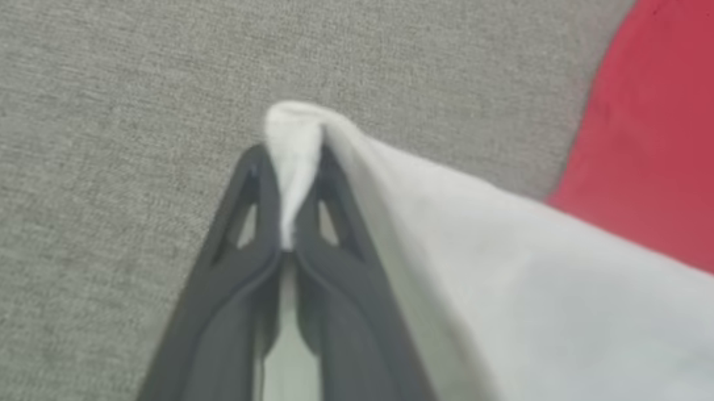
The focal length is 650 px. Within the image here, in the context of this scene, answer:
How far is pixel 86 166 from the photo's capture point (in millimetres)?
158

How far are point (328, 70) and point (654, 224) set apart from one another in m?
0.110

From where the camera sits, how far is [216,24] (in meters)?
0.199

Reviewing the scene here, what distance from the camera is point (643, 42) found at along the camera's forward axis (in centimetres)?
26.2

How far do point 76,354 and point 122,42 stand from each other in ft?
0.308

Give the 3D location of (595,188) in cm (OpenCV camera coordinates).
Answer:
(7.4, -0.4, 20.4)

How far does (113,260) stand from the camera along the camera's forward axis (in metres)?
0.147

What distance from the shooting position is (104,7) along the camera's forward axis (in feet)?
0.624

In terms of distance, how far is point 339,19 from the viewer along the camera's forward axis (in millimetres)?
218

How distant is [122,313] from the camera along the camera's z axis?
142 mm

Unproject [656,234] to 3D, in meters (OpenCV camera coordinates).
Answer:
(0.089, 0.010, 0.198)

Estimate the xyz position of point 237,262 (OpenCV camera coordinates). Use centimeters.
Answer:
(-1.5, 0.7, 8.0)

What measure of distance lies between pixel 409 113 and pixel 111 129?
0.089 m

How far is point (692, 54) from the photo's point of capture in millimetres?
266

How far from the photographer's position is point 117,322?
0.462 ft
